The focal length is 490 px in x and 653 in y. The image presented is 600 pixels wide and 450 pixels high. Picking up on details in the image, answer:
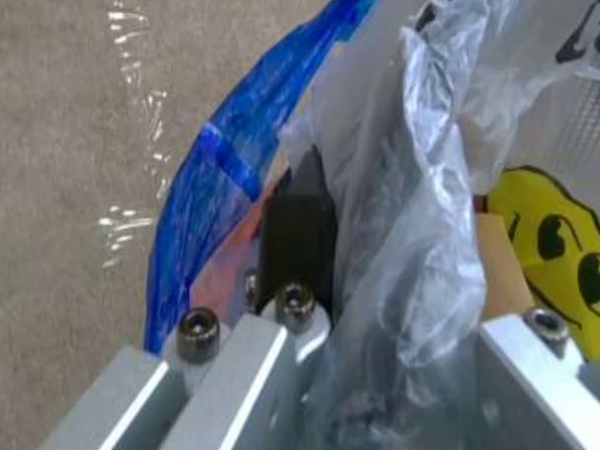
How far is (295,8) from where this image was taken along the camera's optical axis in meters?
0.613

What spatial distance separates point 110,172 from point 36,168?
0.061 metres

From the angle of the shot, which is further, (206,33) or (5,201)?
(206,33)

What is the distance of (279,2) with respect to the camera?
1.977 ft

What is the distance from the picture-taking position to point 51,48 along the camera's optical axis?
440mm

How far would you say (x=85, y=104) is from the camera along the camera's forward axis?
0.443 meters

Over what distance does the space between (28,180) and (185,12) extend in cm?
22.0

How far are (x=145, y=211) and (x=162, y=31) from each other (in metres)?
0.158

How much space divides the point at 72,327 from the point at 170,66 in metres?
0.221

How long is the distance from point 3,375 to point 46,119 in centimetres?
16.7

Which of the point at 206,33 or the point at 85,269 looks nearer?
the point at 85,269

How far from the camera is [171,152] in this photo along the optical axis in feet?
1.550

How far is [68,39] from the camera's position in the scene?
45.1cm

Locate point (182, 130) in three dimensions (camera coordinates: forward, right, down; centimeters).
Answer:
(48.5, -11.9, -7.2)

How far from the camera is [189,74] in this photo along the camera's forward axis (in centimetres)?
50.6

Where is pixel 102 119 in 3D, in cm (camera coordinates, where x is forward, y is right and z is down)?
(44.7, -18.6, -7.5)

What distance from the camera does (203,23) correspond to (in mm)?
534

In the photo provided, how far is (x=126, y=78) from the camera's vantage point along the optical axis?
470 millimetres

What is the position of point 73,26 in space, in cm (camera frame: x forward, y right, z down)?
(45.7, -22.0, -14.5)

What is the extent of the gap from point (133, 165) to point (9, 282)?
0.128m
